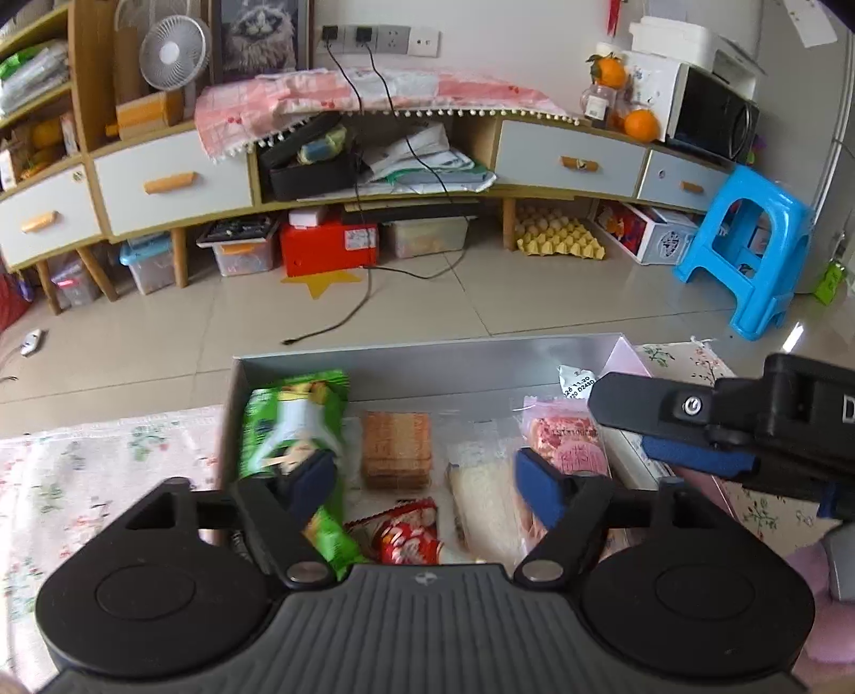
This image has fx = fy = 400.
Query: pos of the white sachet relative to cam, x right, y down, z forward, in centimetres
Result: (9.3, 1.2, 23.3)
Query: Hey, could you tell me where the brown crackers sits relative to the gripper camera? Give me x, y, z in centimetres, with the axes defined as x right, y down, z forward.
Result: (-1.4, 4.4, 19.4)
